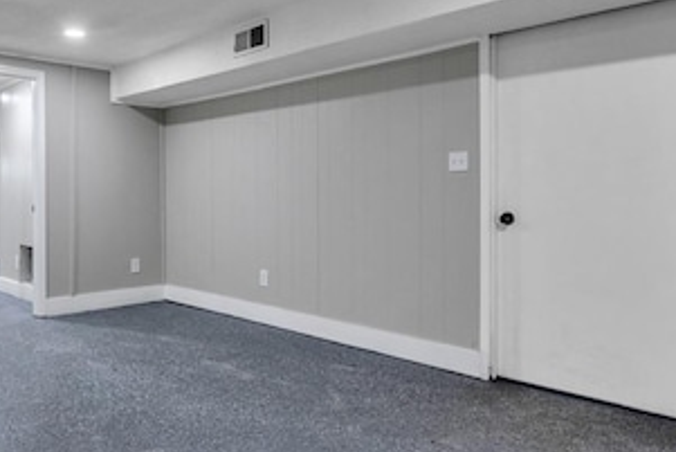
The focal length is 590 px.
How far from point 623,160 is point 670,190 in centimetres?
25

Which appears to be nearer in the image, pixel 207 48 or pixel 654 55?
pixel 654 55

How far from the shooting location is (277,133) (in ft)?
16.2

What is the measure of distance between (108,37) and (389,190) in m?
2.41

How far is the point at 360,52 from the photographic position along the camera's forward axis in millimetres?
4000

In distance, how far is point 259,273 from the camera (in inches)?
202

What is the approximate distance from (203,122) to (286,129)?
105cm

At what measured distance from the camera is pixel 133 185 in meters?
5.58

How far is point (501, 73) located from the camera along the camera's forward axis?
378 centimetres

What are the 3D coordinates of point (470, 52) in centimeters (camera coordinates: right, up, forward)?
(76, 107, 388)

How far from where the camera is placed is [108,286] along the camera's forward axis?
17.7 feet

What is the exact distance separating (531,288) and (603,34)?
1.41m

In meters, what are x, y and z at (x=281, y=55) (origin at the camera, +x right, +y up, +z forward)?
(-0.40, 1.15, 3.95)

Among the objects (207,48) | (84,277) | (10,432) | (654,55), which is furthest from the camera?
(84,277)

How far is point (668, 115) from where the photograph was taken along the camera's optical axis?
3.30 meters

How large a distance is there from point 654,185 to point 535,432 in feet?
4.41

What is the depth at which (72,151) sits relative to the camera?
505cm

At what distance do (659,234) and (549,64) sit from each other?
1047mm

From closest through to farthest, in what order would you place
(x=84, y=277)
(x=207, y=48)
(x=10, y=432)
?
(x=10, y=432)
(x=207, y=48)
(x=84, y=277)

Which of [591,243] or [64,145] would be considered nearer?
[591,243]

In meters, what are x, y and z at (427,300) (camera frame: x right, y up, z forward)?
(0.52, -0.47, 4.15)

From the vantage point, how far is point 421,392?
3.56 m
